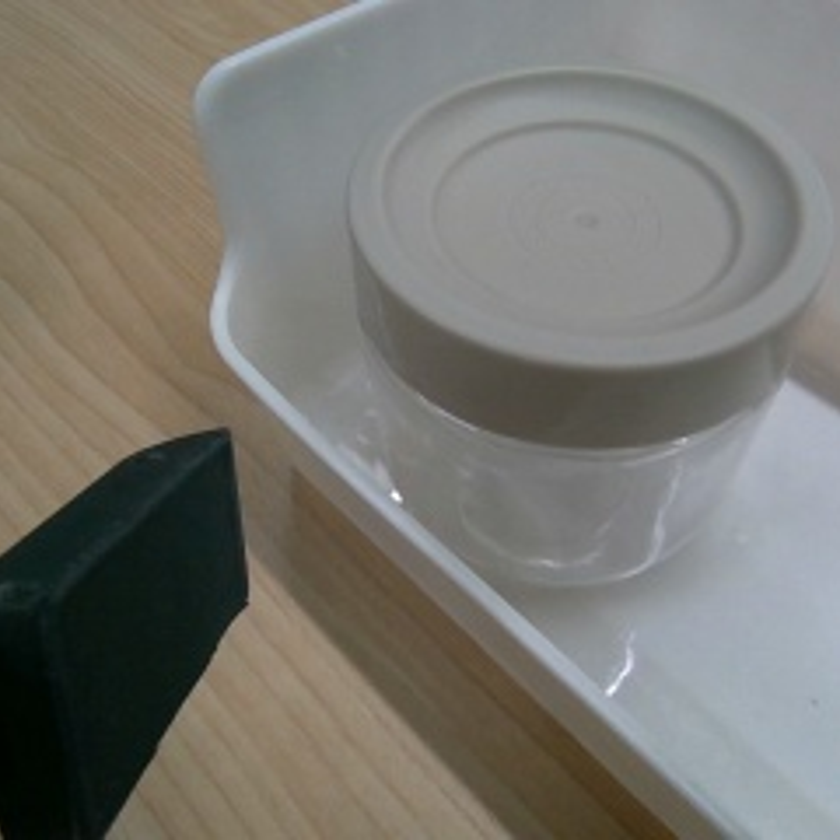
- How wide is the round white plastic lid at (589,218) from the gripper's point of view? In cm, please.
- Close to 7.0 cm.
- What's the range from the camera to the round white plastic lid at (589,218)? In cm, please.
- Its depth is about 12.8 cm.
